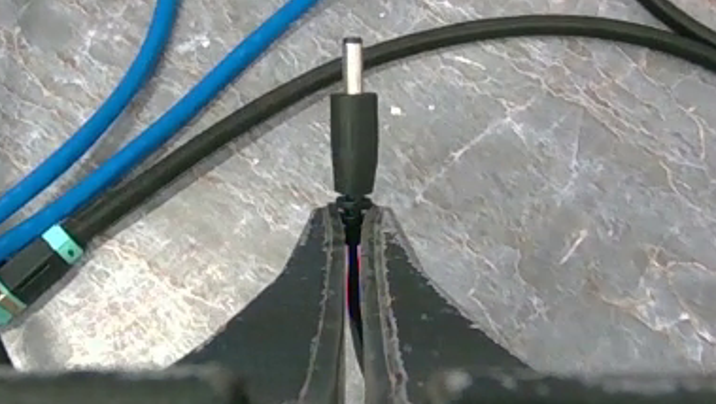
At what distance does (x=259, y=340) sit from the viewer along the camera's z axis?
0.087 meters

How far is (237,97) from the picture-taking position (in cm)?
25.0

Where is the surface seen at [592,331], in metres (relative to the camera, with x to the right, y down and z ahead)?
(0.064, 0.035, 0.227)

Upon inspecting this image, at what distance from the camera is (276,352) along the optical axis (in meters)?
0.084

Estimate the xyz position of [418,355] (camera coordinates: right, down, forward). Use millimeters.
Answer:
(6, 15, 83)

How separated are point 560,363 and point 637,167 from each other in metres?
0.063

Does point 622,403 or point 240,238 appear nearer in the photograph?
point 622,403

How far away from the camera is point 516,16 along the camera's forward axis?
25.3cm

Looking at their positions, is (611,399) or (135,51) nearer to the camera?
(611,399)

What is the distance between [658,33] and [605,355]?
101 mm

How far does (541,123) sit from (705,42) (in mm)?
59

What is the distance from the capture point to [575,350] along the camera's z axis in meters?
0.226

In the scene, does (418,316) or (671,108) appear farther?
(671,108)

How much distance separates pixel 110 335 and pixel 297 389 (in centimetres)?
16.8

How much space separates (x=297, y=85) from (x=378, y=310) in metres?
0.153

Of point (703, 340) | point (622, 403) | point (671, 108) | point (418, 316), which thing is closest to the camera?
point (622, 403)

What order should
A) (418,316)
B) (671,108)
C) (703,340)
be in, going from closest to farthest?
(418,316)
(703,340)
(671,108)

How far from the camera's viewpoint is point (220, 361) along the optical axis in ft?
0.269

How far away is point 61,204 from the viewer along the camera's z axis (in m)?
0.228

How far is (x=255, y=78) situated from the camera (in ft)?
0.826

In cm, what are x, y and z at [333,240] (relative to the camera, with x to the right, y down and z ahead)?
(-0.4, 0.6, 12.5)

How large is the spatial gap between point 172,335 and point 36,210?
2.17 inches

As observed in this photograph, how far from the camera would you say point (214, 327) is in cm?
22.8
